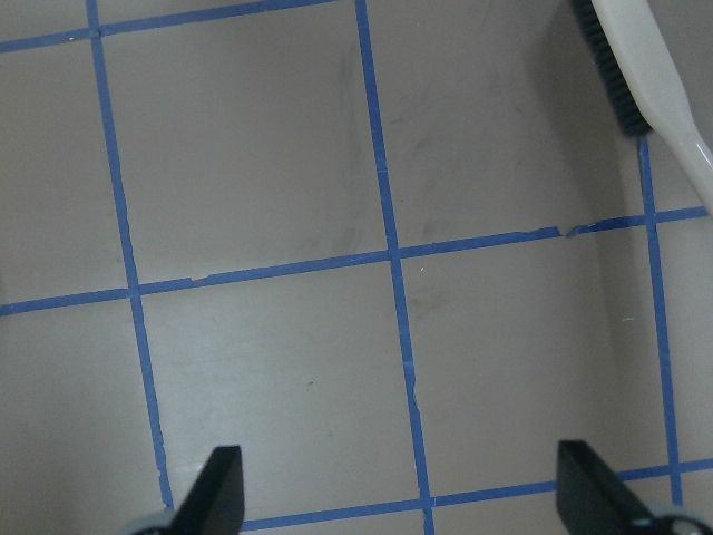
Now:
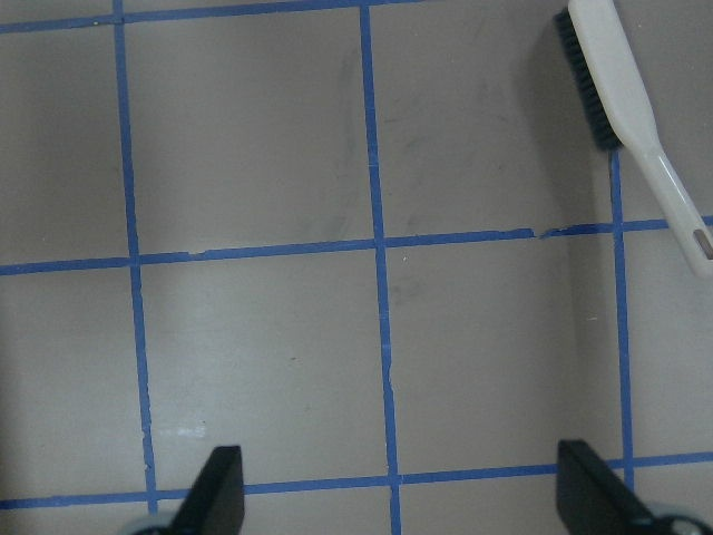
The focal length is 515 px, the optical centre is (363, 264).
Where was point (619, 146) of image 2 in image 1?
[649, 131]
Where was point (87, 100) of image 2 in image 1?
[69, 123]
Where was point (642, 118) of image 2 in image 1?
[675, 101]
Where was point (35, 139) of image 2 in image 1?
[17, 169]
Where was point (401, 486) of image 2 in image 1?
[435, 509]
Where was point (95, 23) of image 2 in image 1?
[70, 39]
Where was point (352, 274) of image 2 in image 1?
[367, 289]
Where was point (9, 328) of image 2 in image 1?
[9, 371]
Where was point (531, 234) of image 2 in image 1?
[557, 233]
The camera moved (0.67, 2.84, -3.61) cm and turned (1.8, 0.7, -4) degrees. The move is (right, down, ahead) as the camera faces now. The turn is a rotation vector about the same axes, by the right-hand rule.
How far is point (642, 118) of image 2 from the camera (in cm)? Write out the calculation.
Same point in image 1: (675, 101)
Lens distortion: small
Without the rotation = (675, 101) rotated by (-1.8, -0.7, 4) degrees = (674, 141)
Parallax in x = 674 - 642 = 32 px
Pixels from centre = 674 - 363 = 311 px
Depth = (focal length * move right - pixels from centre * move ahead) / parallax = (515 * 0.67 - 311 * (-3.61)) / 32 = (345.05 - (-1122.71)) / 32 = 1467.76 / 32 = 45.9 cm
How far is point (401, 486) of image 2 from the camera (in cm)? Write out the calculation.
Same point in image 1: (435, 509)
Lens distortion: small
Without the rotation = (435, 509) rotated by (-1.8, -0.7, 4) degrees = (412, 533)
Parallax in y = 533 - 486 = 47 px
Pixels from centre = 533 - 264 = 269 px
Depth = (focal length * move down - pixels from centre * move ahead) / parallax = (515 * 2.84 - 269 * (-3.61)) / 47 = (1462.6 - (-971.09)) / 47 = 2433.69 / 47 = 51.8 cm
